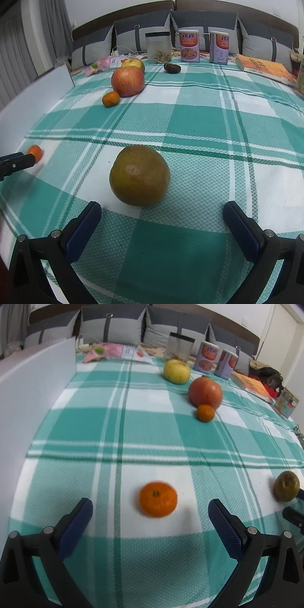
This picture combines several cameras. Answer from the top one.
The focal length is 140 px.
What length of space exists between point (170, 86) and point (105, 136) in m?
0.172

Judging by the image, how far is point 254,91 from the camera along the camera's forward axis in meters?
0.230

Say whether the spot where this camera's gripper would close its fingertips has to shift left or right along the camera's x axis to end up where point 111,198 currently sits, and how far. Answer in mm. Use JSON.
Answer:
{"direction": "left", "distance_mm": 48}

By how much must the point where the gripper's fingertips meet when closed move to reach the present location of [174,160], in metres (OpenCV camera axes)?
(0.013, -0.036, 0.020)

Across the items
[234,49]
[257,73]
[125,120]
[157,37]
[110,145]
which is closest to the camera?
[110,145]

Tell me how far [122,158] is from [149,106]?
0.494 feet

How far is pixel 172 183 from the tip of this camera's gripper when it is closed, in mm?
18

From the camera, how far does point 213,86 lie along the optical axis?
0.255m

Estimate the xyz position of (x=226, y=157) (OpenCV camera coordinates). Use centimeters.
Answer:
(7.8, 0.5, 13.7)

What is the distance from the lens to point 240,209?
82 millimetres

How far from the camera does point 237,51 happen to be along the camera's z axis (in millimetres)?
841

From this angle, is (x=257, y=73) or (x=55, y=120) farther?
(x=257, y=73)

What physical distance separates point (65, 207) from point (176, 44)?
4.440 ft

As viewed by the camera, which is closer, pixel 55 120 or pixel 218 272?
pixel 218 272

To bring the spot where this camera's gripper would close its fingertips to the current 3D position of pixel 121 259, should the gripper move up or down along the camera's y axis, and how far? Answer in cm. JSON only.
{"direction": "down", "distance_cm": 4.0}

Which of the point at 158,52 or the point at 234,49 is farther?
the point at 234,49

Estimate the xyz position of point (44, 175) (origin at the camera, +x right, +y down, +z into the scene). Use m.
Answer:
(-0.157, 0.031, 0.164)

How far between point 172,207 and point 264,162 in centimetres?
11.4

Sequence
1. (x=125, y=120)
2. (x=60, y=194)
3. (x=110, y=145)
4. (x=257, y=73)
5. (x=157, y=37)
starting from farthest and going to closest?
1. (x=157, y=37)
2. (x=257, y=73)
3. (x=125, y=120)
4. (x=110, y=145)
5. (x=60, y=194)

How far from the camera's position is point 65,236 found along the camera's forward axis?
61 millimetres

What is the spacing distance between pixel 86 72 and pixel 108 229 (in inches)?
22.96

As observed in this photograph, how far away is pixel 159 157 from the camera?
0.107 metres

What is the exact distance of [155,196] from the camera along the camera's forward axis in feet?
0.323

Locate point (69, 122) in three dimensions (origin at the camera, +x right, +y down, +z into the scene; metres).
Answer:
(-0.161, -0.059, 0.247)

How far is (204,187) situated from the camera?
0.120 meters

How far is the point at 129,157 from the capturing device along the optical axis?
0.099m

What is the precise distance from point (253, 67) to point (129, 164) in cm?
46.7
